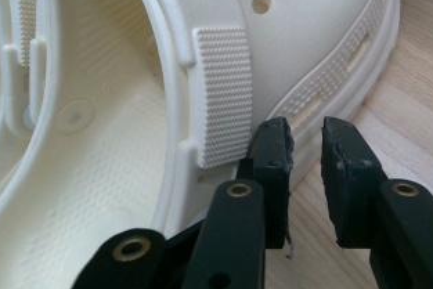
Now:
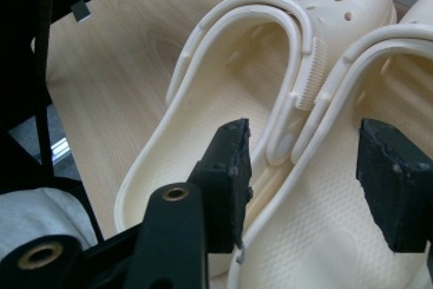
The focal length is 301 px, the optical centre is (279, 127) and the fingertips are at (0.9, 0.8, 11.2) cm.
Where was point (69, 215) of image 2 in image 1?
out of view
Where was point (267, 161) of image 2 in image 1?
[14, 135]
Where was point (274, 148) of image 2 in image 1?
[13, 120]
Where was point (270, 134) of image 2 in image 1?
[4, 105]
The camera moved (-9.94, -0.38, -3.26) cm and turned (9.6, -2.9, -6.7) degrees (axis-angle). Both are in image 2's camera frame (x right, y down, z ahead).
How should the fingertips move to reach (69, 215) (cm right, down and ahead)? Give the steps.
Match in image 1: out of view, so can't triangulate
Estimated depth ≈ 24.6 cm
Right of the camera = (x − centre x) × depth / focal length = (69 − 279) × 24.6 / 301 = -17.2 cm
Down from the camera = (y − centre y) × depth / focal length = (215 − 127) × 24.6 / 301 = 7.2 cm
Offset = (right, down, depth) − fingertips = (-17.2, 7.2, 24.6) − (0.9, 0.8, 11.2) = (-18.1, 6.4, 13.4) cm
Would the fingertips close on that exact spot? no
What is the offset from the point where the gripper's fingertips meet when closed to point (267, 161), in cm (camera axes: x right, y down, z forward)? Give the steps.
Match in image 1: (14, 135)
Lens distortion: small
Corrected for the turn = (14, 135) rotated by (-9.6, 2.9, 6.7) degrees = (35, 155)
Shift in x = 35 − 267 = -232 px
Pixels from centre = 35 − 279 = -244 px
Depth = (focal length × move right − pixels from centre × move ahead) / shift = (301 × (-9.94) − (-244) × (-3.26)) / (-232) = (-2991.94 − 795.44) / (-232) = -3787.38 / (-232) = 16.3 cm
Right of the camera = (x − centre x) × depth / focal length = (267 − 279) × 16.3 / 301 = -0.6 cm
Down from the camera = (y − centre y) × depth / focal length = (161 − 127) × 16.3 / 301 = 1.8 cm
Offset = (right, down, depth) − fingertips = (-0.6, 1.8, 16.3) − (0.9, 0.8, 11.2) = (-1.5, 1.0, 5.1) cm
Would the fingertips close on that exact spot? no
